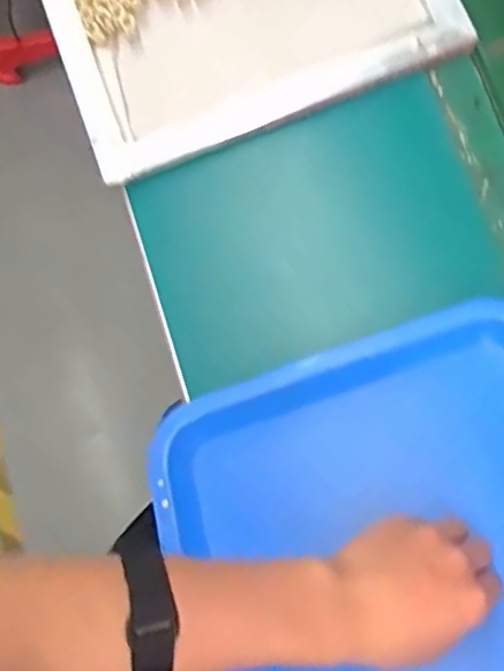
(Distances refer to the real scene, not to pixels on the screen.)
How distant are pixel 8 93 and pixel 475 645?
1.736 meters

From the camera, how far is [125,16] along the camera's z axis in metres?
0.619

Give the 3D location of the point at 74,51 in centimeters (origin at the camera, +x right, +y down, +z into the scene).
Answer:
(-16.7, -27.0, 60.9)

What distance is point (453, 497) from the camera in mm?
553

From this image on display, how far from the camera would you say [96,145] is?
23.81 inches

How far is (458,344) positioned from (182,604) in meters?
0.308

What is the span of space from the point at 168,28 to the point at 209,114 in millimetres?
103

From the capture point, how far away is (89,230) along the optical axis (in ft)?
6.602

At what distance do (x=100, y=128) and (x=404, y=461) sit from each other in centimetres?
40.1

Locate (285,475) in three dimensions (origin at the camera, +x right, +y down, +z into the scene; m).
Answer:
(0.030, 0.116, 0.579)

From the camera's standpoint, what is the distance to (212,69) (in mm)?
612

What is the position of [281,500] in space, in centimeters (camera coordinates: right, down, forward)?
(2.7, 13.6, 57.8)

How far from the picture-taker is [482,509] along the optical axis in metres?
0.544

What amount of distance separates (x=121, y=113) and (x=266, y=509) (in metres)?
0.378

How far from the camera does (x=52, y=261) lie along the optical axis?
2.029 m

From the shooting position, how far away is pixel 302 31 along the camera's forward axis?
0.600 meters

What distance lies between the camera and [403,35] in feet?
1.893
